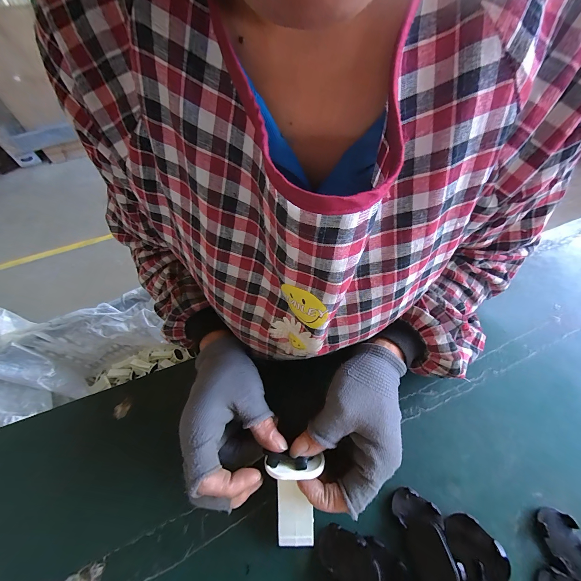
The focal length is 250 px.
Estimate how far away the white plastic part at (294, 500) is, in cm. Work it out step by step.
Endpoints: (288, 455), (285, 547)
Physical span ~ 7.5 cm
Apparent span = sqrt((288 - 285)**2 + (547 - 455)**2) = 92 px
Depth = focal length * physical span / apparent span = 250 * 7.5 / 92 = 20.4 cm
